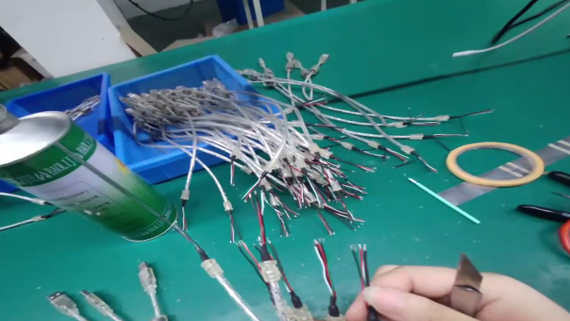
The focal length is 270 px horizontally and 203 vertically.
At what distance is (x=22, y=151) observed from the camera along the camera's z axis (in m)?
0.182

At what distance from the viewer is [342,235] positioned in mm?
285

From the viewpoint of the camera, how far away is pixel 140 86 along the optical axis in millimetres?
607

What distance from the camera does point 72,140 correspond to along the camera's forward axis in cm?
20.9

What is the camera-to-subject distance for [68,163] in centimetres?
20.4

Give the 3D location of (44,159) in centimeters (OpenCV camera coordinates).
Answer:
(-18.1, -0.1, 19.3)

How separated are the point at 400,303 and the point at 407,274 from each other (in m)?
0.021

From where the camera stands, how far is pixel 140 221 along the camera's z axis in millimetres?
284

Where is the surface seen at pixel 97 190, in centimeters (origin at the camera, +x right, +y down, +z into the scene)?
(-17.0, 3.6, 22.9)

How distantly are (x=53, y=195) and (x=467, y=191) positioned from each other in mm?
422

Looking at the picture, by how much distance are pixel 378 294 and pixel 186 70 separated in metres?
0.651

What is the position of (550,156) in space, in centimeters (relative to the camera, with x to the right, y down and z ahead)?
(31.5, 0.0, 36.1)

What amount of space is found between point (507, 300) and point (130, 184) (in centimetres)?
30.0

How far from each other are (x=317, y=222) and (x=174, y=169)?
23.0 cm

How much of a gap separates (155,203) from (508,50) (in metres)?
0.708

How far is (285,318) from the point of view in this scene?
0.124m

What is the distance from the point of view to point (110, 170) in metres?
0.240

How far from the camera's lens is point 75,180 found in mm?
214
